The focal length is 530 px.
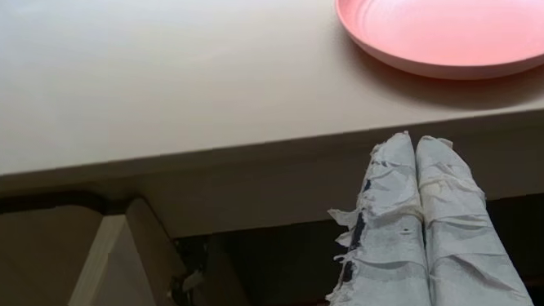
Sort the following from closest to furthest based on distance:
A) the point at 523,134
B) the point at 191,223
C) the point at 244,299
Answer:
the point at 523,134 → the point at 191,223 → the point at 244,299

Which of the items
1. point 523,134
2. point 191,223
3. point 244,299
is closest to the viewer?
point 523,134

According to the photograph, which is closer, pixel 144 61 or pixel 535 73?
pixel 535 73

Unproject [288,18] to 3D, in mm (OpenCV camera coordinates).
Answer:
(16, -116, 473)

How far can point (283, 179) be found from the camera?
1.268ft

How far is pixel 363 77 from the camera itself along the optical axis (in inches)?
15.42

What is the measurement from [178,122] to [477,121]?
0.682ft

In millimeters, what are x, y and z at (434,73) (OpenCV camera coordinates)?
(111, -55, 355)

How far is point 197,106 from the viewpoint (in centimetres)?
40.5

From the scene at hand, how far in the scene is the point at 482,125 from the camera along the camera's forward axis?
0.341 m

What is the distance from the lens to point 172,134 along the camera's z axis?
1.266ft

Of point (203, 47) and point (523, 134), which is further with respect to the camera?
point (203, 47)

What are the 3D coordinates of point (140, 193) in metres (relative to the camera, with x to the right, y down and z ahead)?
(-0.095, 0.031, 0.412)

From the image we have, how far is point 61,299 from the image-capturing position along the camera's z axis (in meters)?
0.490

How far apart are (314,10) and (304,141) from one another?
0.545ft

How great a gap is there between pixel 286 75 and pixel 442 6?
14.9cm

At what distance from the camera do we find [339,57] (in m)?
0.416

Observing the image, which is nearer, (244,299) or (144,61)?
(144,61)

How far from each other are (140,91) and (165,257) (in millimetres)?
132

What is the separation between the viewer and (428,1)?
448 mm

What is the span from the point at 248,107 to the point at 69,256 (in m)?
0.189

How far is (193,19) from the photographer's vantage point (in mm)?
502

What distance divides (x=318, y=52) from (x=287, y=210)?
127mm
